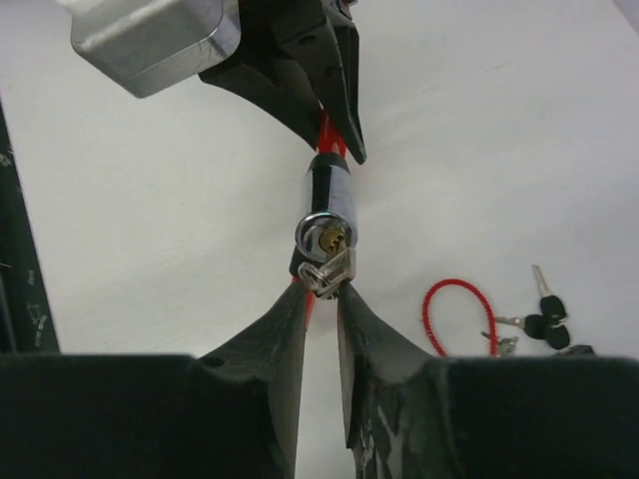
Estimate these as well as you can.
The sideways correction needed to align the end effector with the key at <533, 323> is 0.190m to the right.
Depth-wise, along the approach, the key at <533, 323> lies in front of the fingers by 0.089m.
